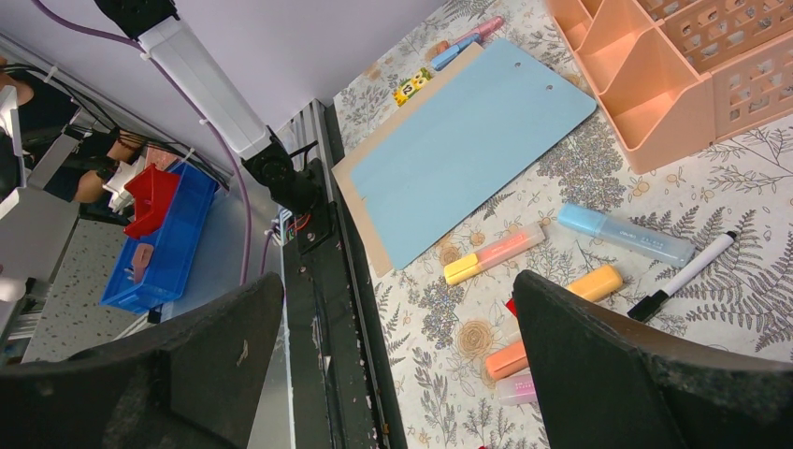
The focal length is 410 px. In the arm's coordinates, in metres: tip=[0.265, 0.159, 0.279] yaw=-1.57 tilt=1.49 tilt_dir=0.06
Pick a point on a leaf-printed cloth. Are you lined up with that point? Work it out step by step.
Leaf-printed cloth: at (722, 191)
Spot straight below the gripper: (590, 401)
Offset right in the picture ≈ 0.149 m
Offset up in the picture ≈ 0.153 m
Picture right, in the arm's axes = (cos(yaw), sin(yaw)) = (cos(-1.57), sin(-1.57)) = (0.001, -1.000)
Picture up, in the arm's axes = (-sin(yaw), cos(yaw)) = (1.000, 0.001)
Move = offset right * picture right + offset up * picture up = 0.149 * (0.001, -1.000) + 0.153 * (1.000, 0.001) = (0.153, -0.149) m
Goal = tip + move = (0.265, 0.159) + (0.153, -0.149) = (0.418, 0.010) m
Distance to move = sqrt(0.153^2 + (-0.149)^2) = 0.214 m
Lined up (within 0.02 m)? 0.214 >= 0.02, so no
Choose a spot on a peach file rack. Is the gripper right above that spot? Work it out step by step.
Peach file rack: at (684, 61)
Spot straight below the gripper: (590, 401)
Offset right in the picture ≈ 0.153 m
Offset up in the picture ≈ 0.227 m
Picture right, in the arm's axes = (cos(yaw), sin(yaw)) = (cos(-1.57), sin(-1.57)) = (0.001, -1.000)
Picture up, in the arm's axes = (-sin(yaw), cos(yaw)) = (1.000, 0.001)
Move = offset right * picture right + offset up * picture up = 0.153 * (0.001, -1.000) + 0.227 * (1.000, 0.001) = (0.227, -0.153) m
Goal = tip + move = (0.265, 0.159) + (0.227, -0.153) = (0.492, 0.006) m
Distance to move = sqrt(0.227^2 + (-0.153)^2) = 0.274 m
Lined up (within 0.02 m)? 0.274 >= 0.02, so no
